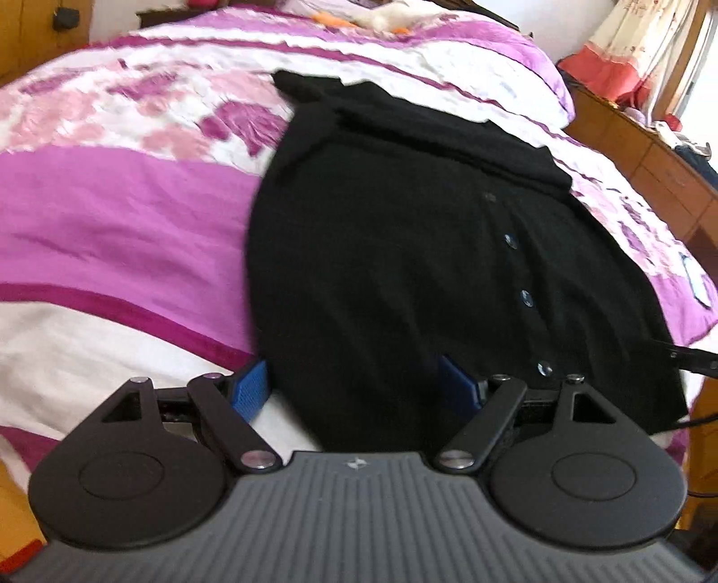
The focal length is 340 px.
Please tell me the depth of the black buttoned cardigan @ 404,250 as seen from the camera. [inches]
8.2 in

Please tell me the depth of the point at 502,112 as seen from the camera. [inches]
23.7 in

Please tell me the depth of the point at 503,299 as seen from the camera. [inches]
8.6 in

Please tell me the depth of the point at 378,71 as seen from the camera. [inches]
20.8 in

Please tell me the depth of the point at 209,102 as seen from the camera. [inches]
10.3 in

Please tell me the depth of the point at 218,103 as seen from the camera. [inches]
10.3 in

